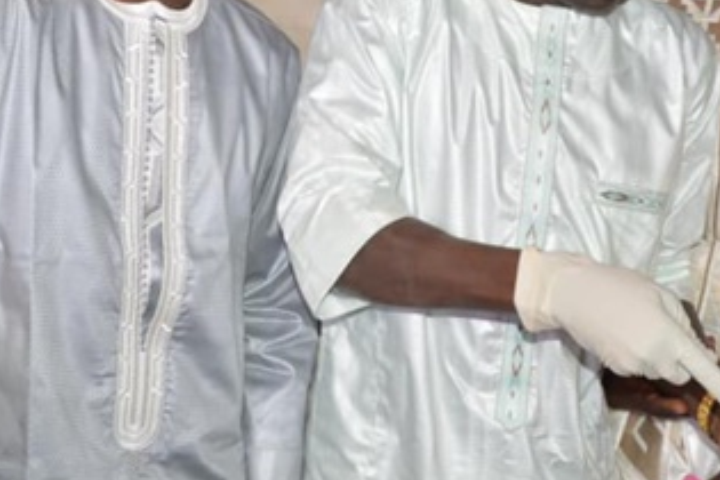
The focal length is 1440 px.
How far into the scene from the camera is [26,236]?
70.8 inches

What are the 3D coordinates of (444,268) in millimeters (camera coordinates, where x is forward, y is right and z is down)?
(1906, 111, 37)

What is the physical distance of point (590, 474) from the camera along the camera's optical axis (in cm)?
220

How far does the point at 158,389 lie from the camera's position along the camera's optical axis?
6.14ft

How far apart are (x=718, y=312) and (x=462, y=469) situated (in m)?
0.51

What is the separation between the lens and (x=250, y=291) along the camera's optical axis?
2.04 meters

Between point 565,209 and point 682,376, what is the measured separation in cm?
42

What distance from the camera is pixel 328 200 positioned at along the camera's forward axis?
195 centimetres

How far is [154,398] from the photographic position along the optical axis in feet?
6.14

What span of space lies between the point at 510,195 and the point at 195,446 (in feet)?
1.96

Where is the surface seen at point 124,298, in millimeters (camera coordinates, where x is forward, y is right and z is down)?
(1845, -303, 75)

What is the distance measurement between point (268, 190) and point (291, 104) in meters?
0.13

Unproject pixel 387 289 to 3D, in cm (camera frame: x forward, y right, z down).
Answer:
(196, 4, 7)

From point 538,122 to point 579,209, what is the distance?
14cm

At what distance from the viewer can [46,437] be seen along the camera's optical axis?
183 centimetres

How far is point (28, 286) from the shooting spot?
1.80 metres

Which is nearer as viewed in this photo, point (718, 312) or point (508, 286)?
point (508, 286)

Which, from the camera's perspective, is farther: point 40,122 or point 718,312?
point 718,312

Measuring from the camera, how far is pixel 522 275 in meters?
1.85

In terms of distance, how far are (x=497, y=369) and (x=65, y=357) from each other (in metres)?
0.66
